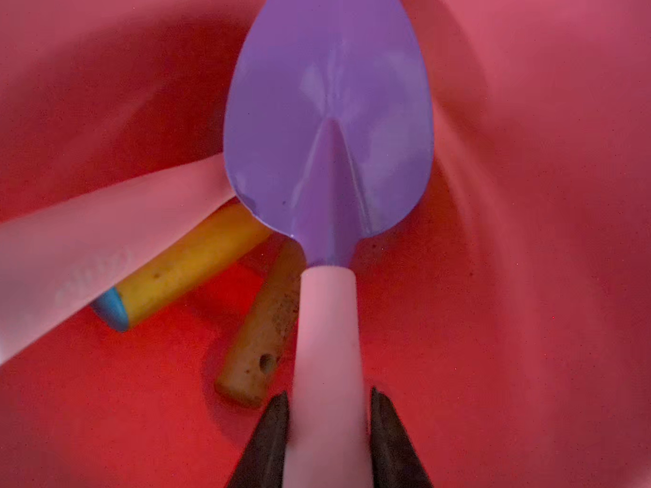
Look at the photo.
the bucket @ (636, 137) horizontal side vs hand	Right.
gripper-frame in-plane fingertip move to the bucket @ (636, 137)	The sideways and vertical offset from the gripper's axis to the bucket @ (636, 137) is 74 millimetres right and 72 millimetres up.
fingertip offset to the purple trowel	Right by 1 millimetre, up by 75 millimetres, forward by 47 millimetres.
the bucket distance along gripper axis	15 millimetres.
